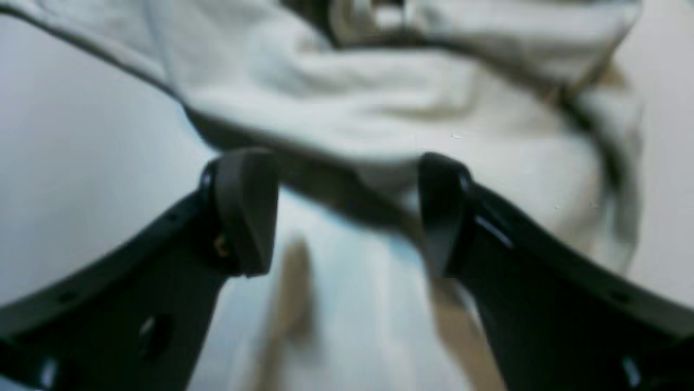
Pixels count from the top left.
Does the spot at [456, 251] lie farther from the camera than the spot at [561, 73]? Nope
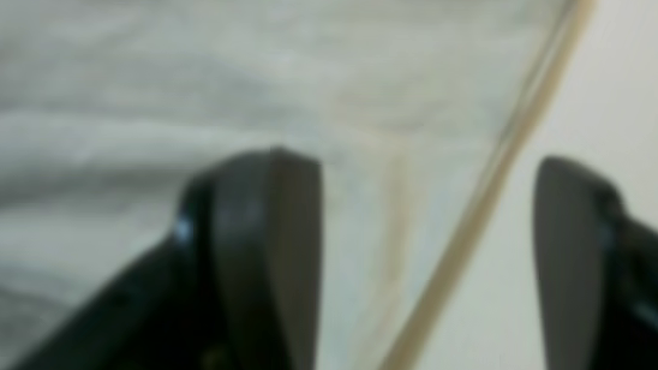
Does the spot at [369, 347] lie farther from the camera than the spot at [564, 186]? Yep
